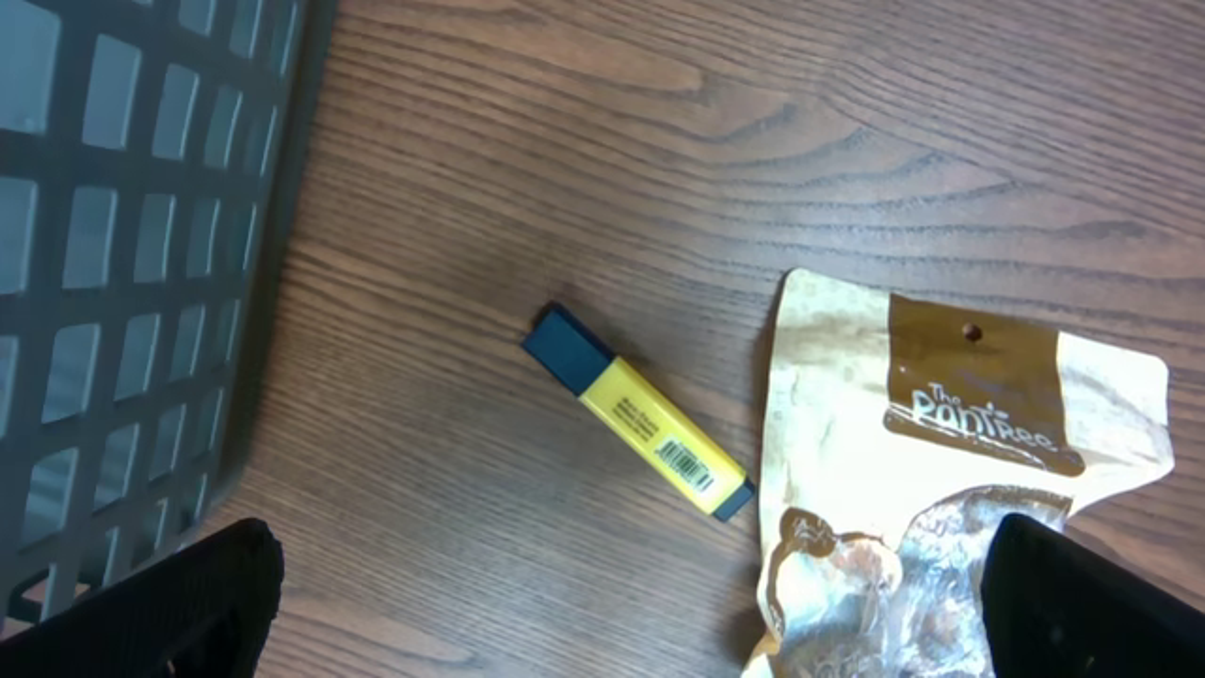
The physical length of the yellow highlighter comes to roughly 11.8 cm.
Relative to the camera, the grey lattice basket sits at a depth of 16.3 cm.
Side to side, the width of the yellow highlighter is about 2.6 cm.
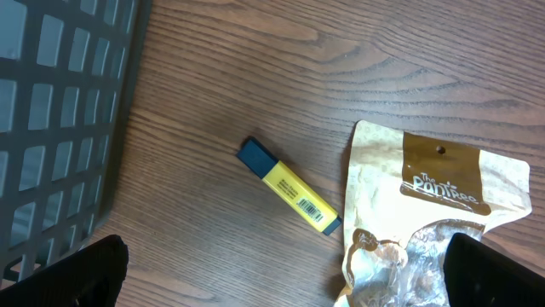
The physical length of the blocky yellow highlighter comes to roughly 11.6 cm.
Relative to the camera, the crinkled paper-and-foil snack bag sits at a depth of 22.8 cm.
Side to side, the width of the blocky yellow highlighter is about 2.5 cm.
